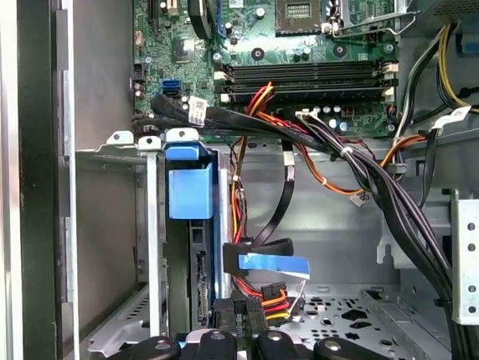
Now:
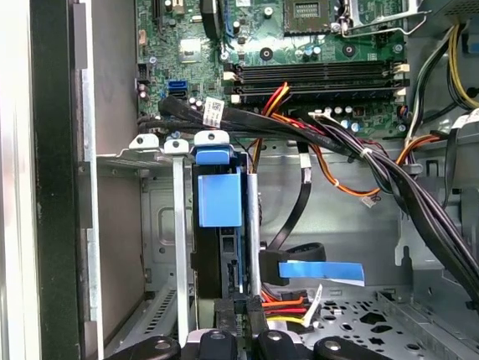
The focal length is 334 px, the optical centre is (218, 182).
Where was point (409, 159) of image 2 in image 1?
[396, 158]
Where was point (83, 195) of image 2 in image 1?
[62, 187]
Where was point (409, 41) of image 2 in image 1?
[401, 41]
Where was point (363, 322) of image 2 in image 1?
[343, 318]
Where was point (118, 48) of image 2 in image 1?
[112, 49]
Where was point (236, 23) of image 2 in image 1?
[228, 24]
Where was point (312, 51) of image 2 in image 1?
[303, 51]
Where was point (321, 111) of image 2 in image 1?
[309, 110]
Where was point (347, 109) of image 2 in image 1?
[335, 108]
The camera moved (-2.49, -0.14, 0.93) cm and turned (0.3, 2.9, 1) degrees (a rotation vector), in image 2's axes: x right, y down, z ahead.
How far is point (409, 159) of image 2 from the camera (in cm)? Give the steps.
Same point in image 1: (396, 158)
Lens distortion: small
Corrected for the turn = (396, 158) rotated by (-0.3, -2.9, -1) degrees = (374, 157)
Shift in x = 374 - 409 = -35 px
Pixels from centre = 374 - 218 = 156 px
Depth = (focal length * move right - pixels from centre * move ahead) / shift = (334 * (-2.49) - 156 * 0.93) / (-35) = (-831.66 - 145.08) / (-35) = -976.74 / (-35) = 27.9 cm
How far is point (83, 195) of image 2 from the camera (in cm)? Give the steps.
Same point in image 1: (62, 187)
Lens distortion: small
Corrected for the turn = (62, 187) rotated by (-0.3, -2.9, -1) degrees = (41, 192)
Shift in x = 41 - 83 = -42 px
Pixels from centre = 41 - 218 = -177 px
Depth = (focal length * move right - pixels from centre * move ahead) / shift = (334 * (-2.49) - (-177) * 0.93) / (-42) = (-831.66 - (-164.61)) / (-42) = -667.05 / (-42) = 15.9 cm
